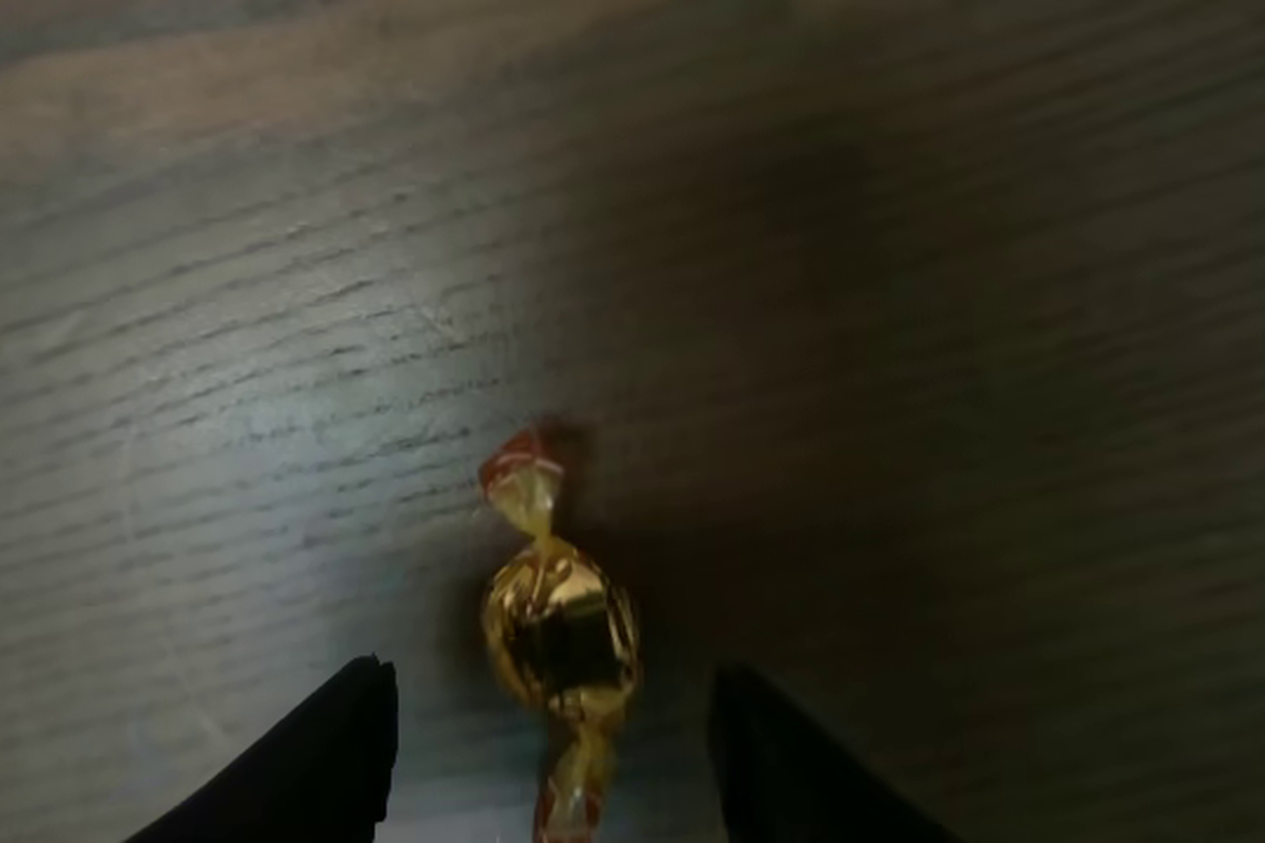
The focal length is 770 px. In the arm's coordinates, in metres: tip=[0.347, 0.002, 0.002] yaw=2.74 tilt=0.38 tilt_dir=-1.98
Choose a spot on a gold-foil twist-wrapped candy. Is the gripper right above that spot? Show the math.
Gold-foil twist-wrapped candy: pixel (556, 631)
Spot straight below the gripper: (565, 664)
Gap right in the image ≈ -0.001 m
Gap up in the image ≈ 0.005 m
Image right, in the arm's axes = (cos(yaw), sin(yaw)) = (cos(2.74), sin(2.74)) = (-0.920, 0.391)
Image up, in the arm's axes = (-sin(yaw), cos(yaw)) = (-0.391, -0.920)
Move = gap right * image right + gap up * image up = -0.001 * (-0.920, 0.391) + 0.005 * (-0.391, -0.920) = (-0.001, -0.005) m
New position = tip + move = (0.347, 0.002) + (-0.001, -0.005) = (0.346, -0.003) m
Length of the move = sqrt((-0.001)^2 + (-0.005)^2) = 0.005 m
Lined up (within 0.02 m)? 0.005 < 0.02, so yes
